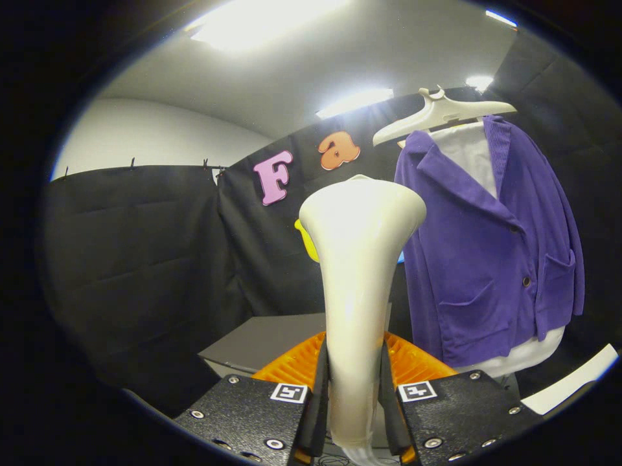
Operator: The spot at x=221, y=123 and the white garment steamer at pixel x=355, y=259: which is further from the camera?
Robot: The spot at x=221, y=123.
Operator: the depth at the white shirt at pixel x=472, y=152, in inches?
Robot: 11.8 inches.
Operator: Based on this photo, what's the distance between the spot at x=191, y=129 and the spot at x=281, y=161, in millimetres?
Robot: 1361 millimetres.
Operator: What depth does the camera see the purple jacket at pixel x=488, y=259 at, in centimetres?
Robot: 28.7 centimetres.
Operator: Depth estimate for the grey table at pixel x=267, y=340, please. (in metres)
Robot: 0.510 metres.
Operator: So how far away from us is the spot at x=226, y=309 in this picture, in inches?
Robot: 41.5 inches.
